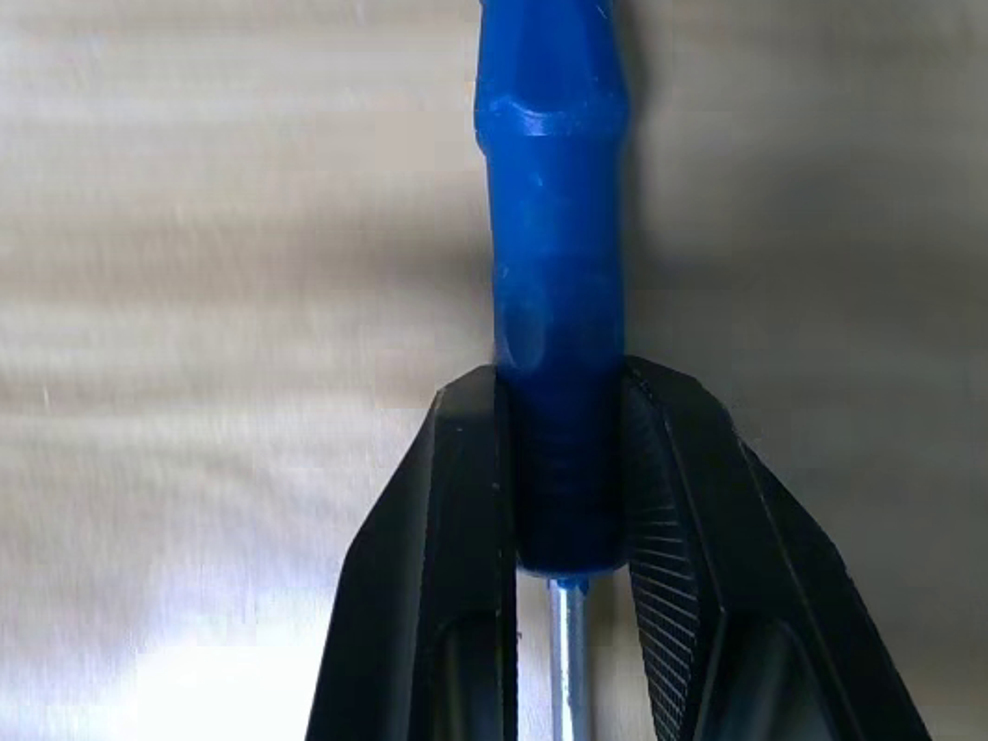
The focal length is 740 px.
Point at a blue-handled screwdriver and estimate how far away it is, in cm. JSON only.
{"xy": [550, 207], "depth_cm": 9.1}
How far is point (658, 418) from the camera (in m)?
0.077
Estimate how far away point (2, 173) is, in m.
0.122
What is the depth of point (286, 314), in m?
0.115
